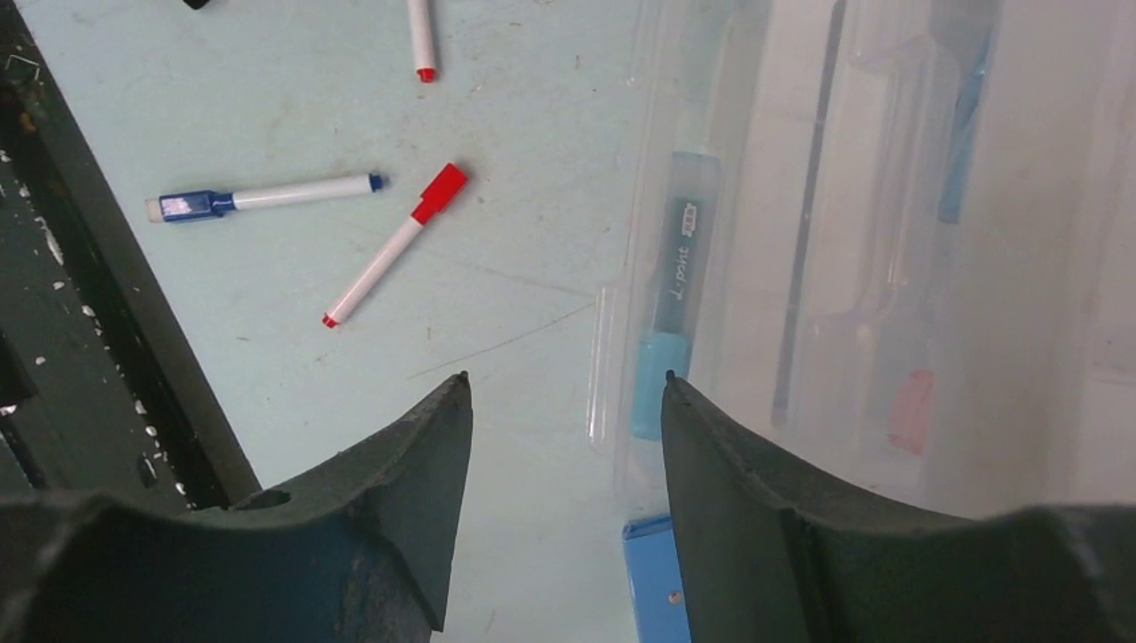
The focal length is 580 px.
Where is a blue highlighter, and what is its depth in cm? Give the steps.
Location: (695, 168)
Edges: (649, 440), (698, 155)
Apparent span = sqrt((698 - 649)^2 + (440 - 155)^2) = 289 px
Actual span ≈ 11.6 cm
Depth = focal length * actual span / apparent span = 580 * 11.6 / 289 = 23.3 cm
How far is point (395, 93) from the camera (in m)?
0.30
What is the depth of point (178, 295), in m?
0.29
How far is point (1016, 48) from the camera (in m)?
0.12
